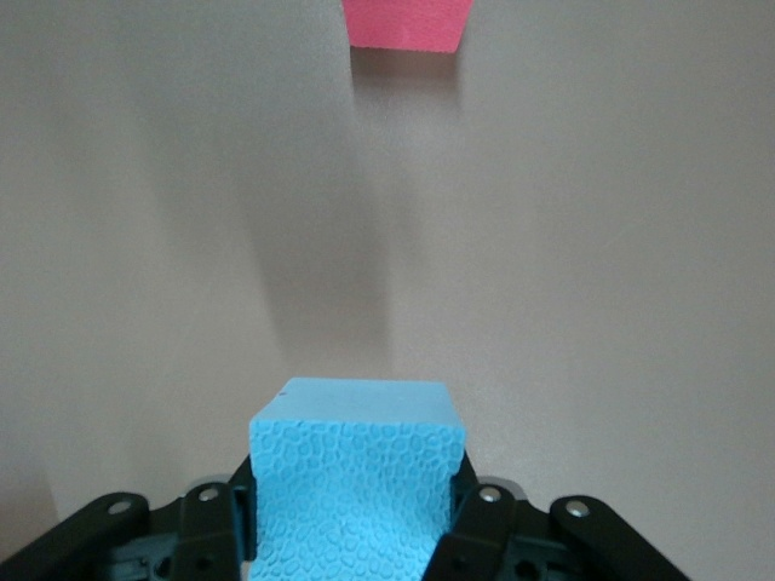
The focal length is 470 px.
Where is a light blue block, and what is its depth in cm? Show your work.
Position in the image: (356, 459)
Edge pixels: (257, 479), (448, 479)
Apparent size = 448 - 257 = 191 px
True size ~ 5.0 cm
Distance = focal length * true size / apparent size = 470 * 5.0 / 191 = 12.3 cm
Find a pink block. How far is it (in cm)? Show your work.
Position in the image: (402, 24)
Edge pixels: (346, 26), (464, 26)
Apparent size = 464 - 346 = 118 px
True size ~ 5.9 cm
Distance = focal length * true size / apparent size = 470 * 5.9 / 118 = 23.5 cm
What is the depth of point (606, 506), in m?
0.108
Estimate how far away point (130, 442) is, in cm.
28.7
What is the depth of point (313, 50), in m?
0.263
